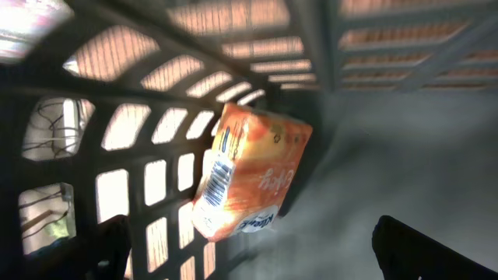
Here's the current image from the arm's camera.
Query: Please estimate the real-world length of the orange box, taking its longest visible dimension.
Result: Best guess, 7.2 cm.
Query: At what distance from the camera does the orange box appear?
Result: Around 12.6 cm.
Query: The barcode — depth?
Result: I'd say 13.3 cm.
